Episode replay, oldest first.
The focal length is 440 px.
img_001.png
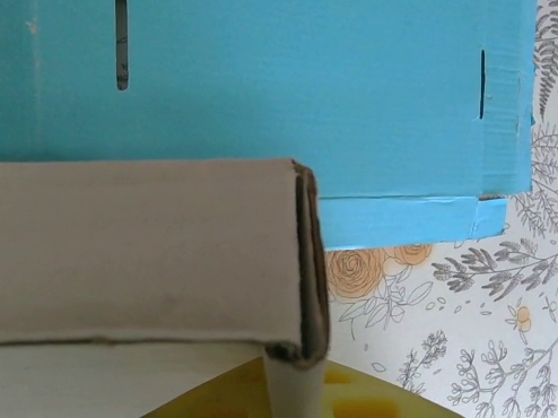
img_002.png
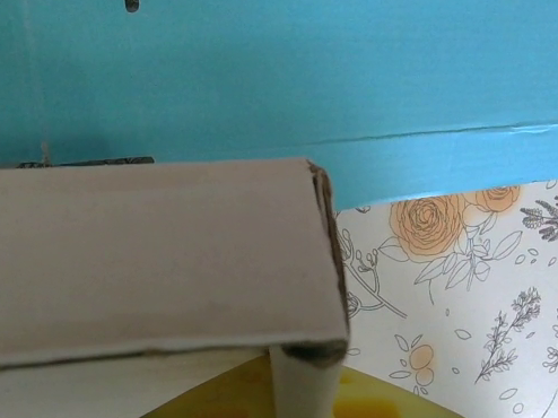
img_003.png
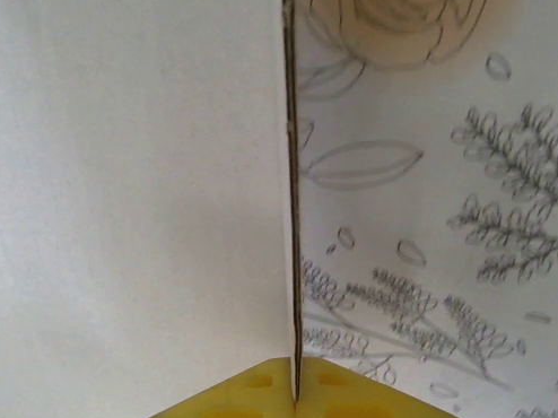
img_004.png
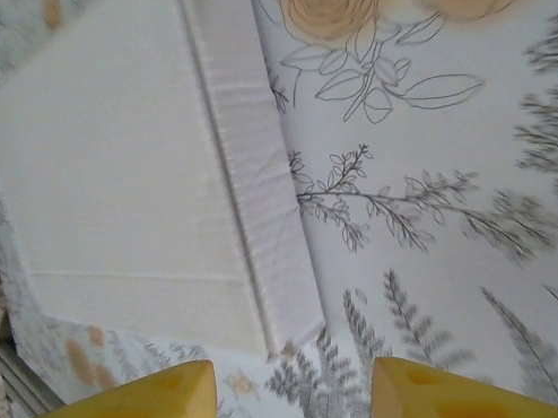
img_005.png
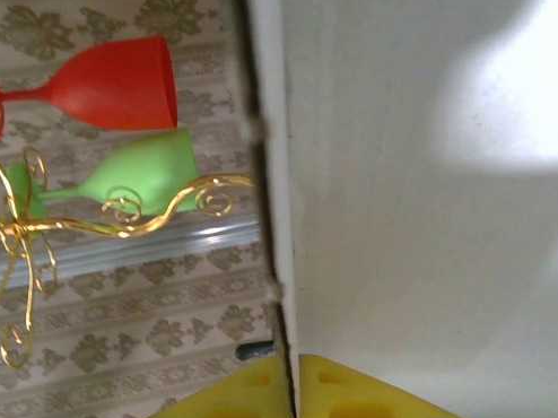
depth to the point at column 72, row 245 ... 33.3 in
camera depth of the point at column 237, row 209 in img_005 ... 34.0 in
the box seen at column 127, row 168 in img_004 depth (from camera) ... 6.5 in
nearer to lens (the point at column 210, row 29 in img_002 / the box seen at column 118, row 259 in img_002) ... The box seen at column 118, row 259 in img_002
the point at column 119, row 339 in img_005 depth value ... 32.2 in
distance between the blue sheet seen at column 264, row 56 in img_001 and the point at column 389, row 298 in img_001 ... 5.7 in
